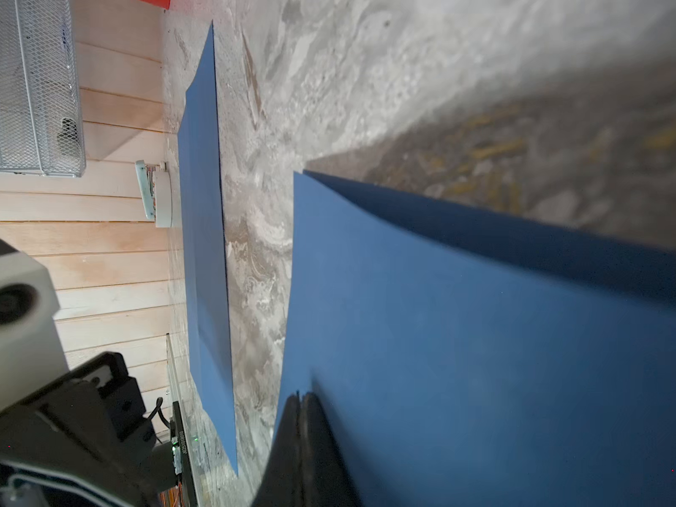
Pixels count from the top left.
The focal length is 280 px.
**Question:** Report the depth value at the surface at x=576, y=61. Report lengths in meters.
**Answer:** 0.042 meters

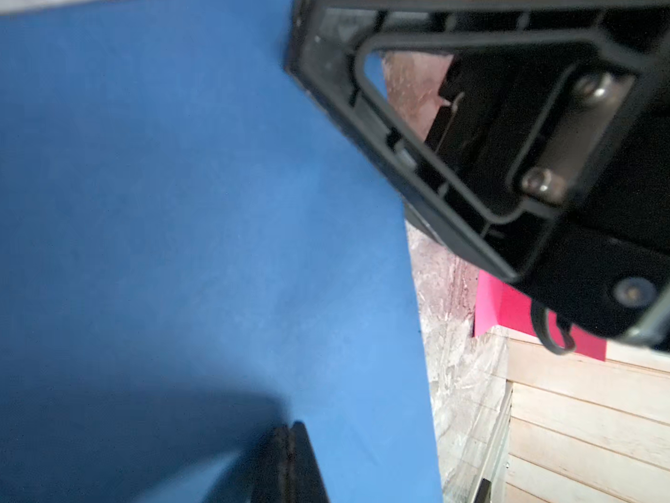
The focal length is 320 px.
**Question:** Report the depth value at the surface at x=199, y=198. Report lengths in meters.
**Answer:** 0.061 meters

